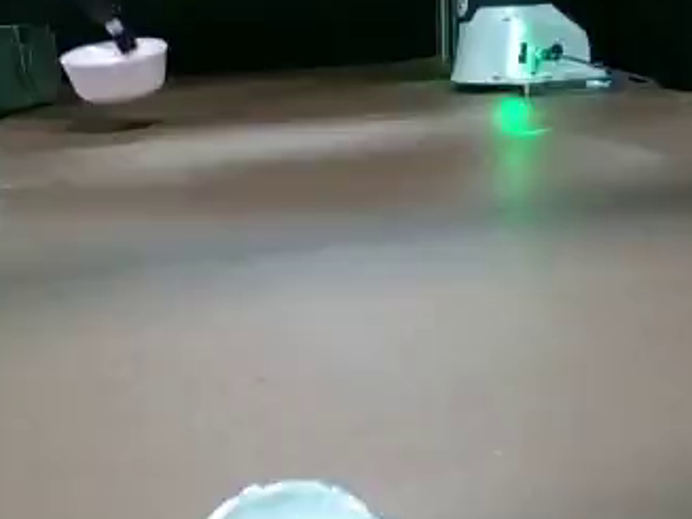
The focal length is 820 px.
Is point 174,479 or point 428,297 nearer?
point 174,479

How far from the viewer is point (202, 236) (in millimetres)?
489

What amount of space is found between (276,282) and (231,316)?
1.83 inches

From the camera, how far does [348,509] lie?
0.395 ft

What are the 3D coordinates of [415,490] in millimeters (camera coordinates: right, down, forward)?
(19, 64, 224)

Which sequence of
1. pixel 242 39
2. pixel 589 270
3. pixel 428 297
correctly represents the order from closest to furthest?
pixel 428 297
pixel 589 270
pixel 242 39

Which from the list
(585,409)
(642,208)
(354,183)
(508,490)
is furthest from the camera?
(354,183)

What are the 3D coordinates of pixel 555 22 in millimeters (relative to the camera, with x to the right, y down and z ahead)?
(292, -329, 1150)

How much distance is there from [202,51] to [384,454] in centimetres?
160.1

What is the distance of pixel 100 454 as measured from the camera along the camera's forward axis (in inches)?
9.88

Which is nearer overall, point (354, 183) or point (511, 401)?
point (511, 401)

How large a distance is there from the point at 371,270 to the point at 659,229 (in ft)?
0.552

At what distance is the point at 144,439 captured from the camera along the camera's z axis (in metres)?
0.258

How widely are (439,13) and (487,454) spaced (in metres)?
1.707

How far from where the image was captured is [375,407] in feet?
0.888

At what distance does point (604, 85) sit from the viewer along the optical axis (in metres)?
1.138

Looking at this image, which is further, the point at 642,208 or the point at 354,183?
the point at 354,183

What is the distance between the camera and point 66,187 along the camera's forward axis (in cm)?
65.0

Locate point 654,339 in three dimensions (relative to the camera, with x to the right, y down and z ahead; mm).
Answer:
(118, 31, 312)

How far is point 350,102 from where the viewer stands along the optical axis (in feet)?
3.642

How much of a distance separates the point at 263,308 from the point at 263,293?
0.066ft

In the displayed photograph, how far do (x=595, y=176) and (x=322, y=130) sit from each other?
355 millimetres

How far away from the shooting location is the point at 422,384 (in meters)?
0.286
